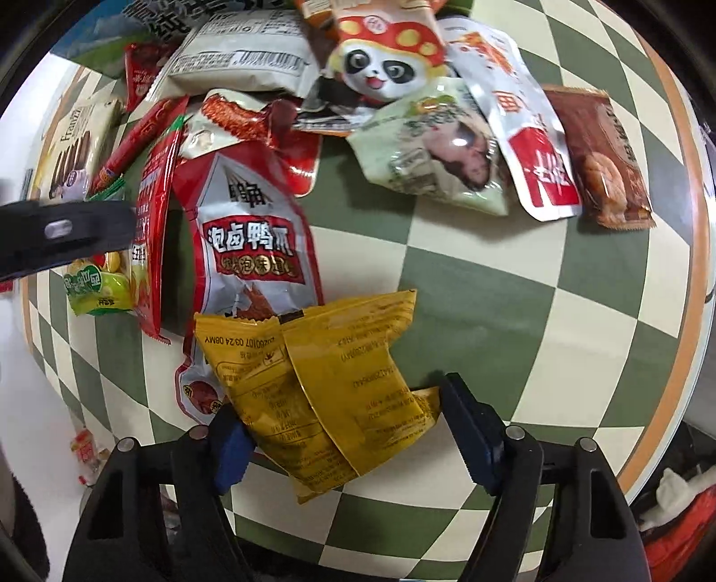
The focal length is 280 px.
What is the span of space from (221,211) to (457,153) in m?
0.078

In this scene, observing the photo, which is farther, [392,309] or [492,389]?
[492,389]

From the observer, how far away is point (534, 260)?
0.093 meters

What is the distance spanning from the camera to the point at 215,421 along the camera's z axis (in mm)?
79

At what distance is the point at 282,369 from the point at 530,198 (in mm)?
95

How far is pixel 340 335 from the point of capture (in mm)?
79

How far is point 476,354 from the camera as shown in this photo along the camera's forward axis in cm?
10.2

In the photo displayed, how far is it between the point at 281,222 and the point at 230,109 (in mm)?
53

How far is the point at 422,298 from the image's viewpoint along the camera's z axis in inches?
3.98

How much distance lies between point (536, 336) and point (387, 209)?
0.264 ft

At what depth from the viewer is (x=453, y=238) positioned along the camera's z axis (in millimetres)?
96

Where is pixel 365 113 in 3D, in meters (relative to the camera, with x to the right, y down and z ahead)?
(0.003, -0.065, 0.078)

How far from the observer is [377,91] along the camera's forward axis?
0.072 metres

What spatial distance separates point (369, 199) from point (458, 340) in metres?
0.064

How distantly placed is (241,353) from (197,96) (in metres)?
0.110

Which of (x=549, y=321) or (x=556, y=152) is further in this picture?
(x=549, y=321)

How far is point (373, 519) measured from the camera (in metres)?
0.127

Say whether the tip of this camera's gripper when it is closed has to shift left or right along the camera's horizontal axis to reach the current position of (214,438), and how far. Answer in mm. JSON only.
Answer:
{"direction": "left", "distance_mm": 46}

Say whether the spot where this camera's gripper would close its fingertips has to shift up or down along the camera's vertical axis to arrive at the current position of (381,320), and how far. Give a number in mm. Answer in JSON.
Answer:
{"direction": "up", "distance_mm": 31}

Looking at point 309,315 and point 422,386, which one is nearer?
point 309,315

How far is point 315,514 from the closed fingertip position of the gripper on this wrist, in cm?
9.7

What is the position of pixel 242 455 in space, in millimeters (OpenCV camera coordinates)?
(-39, 52, 79)

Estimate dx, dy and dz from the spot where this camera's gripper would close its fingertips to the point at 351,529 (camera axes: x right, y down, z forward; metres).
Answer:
(-0.004, 0.107, 0.002)

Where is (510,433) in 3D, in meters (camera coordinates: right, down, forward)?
(0.049, 0.041, 0.070)

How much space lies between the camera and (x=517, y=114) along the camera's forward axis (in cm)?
6.5
